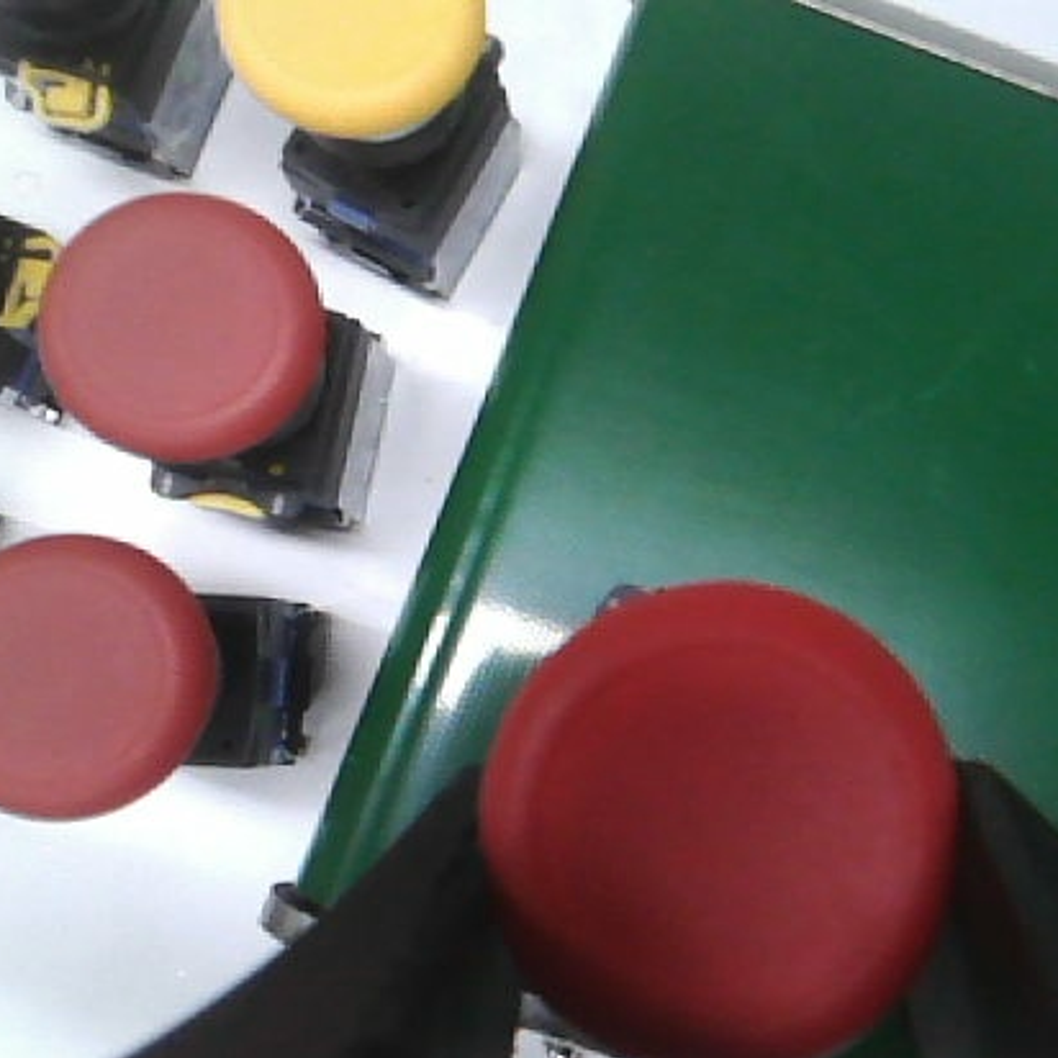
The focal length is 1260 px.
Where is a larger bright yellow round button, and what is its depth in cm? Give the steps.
Pixel: (358, 70)
Opposite edges: (237, 70), (471, 70)
Size in pixels = 471 − 237 = 234 px
Physical size ≈ 3.3 cm
Depth = focal length × physical size / size in pixels = 1260 × 3.3 / 234 = 17.8 cm
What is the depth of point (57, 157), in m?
0.251
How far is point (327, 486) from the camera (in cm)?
21.7
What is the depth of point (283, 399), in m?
0.176
